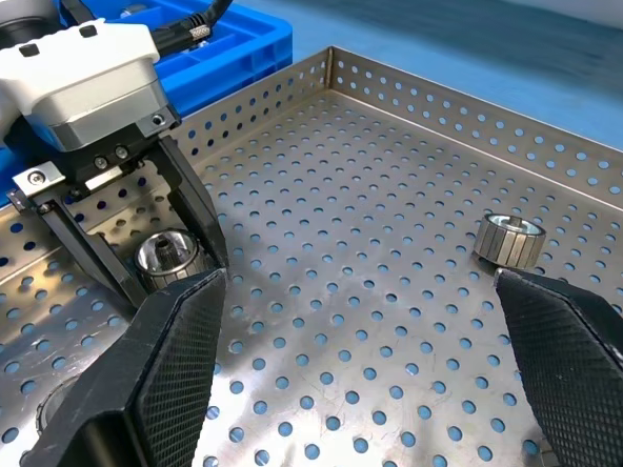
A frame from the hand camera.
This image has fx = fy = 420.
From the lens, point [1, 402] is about 181 mm away.
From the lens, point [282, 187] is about 289 mm away.
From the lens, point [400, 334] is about 212 mm away.
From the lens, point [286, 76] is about 340 mm away.
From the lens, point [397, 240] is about 256 mm away.
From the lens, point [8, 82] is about 124 mm away.
